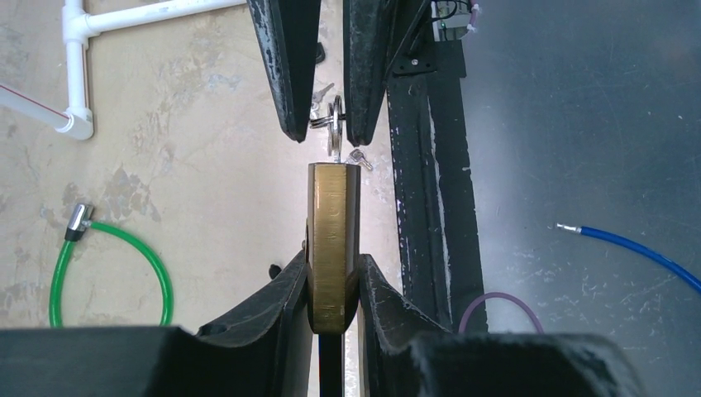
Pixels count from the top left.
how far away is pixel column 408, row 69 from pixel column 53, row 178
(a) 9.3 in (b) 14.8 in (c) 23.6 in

c

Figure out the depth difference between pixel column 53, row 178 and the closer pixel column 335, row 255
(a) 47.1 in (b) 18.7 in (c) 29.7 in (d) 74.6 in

b

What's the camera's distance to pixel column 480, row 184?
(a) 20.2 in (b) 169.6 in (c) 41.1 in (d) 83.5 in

a

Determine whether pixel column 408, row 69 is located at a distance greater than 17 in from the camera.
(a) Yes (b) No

a

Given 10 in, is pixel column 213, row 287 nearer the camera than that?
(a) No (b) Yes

a

